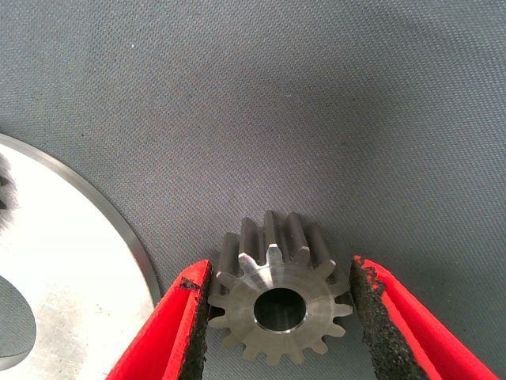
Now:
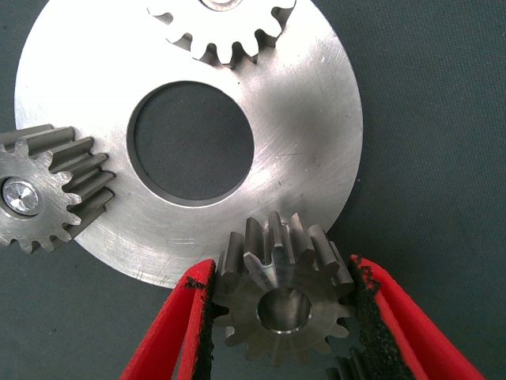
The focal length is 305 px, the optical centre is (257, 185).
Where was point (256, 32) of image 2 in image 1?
out of view
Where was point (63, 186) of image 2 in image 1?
out of view
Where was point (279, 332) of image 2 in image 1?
moved
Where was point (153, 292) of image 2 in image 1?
out of view
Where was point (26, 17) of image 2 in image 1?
out of view
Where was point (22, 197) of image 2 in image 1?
out of view
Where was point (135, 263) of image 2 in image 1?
out of view
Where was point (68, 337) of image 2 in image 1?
out of view
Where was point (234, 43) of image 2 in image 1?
out of view
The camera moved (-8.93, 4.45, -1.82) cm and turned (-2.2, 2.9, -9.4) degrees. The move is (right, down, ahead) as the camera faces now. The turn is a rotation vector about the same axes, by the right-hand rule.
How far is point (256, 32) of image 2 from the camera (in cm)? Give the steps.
In image 1: out of view, so can't triangulate
Estimated depth ≈ 8.6 cm
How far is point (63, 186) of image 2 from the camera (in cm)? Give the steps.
In image 1: out of view, so can't triangulate
Estimated depth ≈ 9.6 cm
